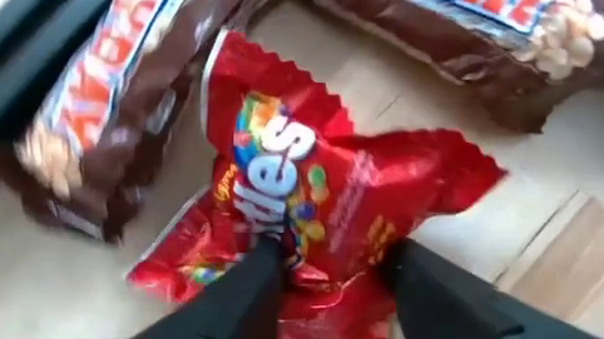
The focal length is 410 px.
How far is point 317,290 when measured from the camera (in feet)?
0.31

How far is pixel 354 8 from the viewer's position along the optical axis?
0.10 m

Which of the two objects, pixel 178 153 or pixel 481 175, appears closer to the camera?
pixel 481 175

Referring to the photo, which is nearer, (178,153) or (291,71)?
(291,71)

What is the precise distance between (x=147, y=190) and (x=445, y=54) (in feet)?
0.27

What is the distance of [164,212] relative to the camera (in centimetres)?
11.2

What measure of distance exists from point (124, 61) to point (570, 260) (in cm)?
12.1

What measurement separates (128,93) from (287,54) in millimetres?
44

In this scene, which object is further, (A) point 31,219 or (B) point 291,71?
(A) point 31,219

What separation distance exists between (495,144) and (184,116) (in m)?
0.09

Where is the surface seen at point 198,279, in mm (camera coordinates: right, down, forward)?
(-25, 27, 99)

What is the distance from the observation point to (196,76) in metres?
0.10

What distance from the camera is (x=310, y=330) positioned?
97 millimetres

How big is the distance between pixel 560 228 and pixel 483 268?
0.02 metres

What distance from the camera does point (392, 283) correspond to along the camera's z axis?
10.2 centimetres

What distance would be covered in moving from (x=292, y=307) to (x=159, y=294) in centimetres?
3.8

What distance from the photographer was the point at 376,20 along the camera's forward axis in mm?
99

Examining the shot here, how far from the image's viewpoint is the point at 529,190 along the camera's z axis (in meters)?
0.11

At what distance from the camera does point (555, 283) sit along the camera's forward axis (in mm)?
105

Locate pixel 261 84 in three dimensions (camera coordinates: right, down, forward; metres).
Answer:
(-0.009, -0.018, 0.086)

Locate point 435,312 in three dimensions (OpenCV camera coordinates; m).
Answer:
(0.026, 0.028, 0.078)
